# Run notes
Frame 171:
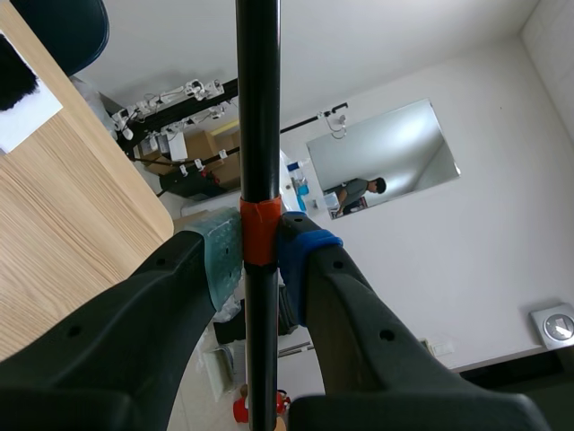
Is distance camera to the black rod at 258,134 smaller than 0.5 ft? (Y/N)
Y
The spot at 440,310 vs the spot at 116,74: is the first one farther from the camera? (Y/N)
Y
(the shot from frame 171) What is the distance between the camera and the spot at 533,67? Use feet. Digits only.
8.0
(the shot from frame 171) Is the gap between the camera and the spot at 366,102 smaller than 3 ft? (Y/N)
N
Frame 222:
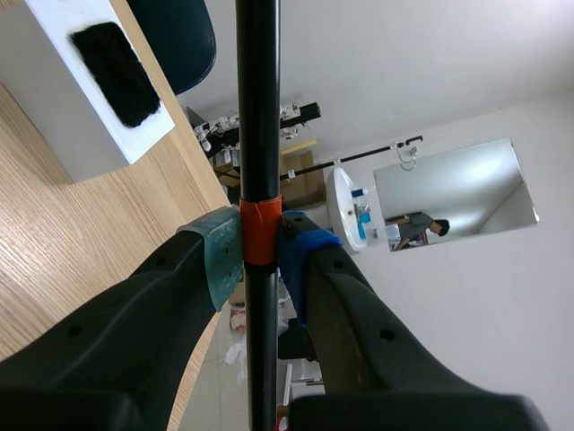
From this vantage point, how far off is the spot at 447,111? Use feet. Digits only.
7.8
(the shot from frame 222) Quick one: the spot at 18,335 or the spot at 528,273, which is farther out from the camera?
spot at 528,273
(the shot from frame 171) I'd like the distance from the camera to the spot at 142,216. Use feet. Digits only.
2.0
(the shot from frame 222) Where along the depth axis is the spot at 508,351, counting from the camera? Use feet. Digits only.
7.2
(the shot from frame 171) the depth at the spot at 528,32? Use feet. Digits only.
7.7
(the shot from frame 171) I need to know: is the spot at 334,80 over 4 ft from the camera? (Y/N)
Y
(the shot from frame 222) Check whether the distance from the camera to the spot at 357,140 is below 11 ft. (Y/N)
Y
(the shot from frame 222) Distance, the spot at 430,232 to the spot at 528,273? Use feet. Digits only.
2.1
